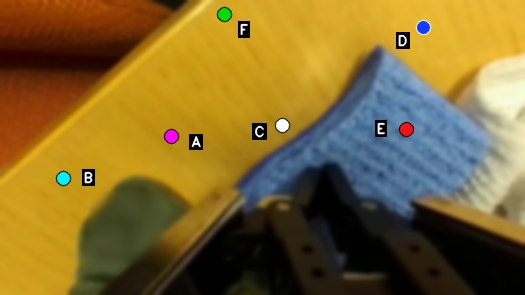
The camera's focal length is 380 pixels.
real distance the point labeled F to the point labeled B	9.5 cm
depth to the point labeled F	14.2 cm
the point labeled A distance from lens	15.9 cm
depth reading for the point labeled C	16.5 cm
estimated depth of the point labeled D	15.8 cm
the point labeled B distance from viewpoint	16.0 cm
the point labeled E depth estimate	15.2 cm
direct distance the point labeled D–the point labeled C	6.9 cm
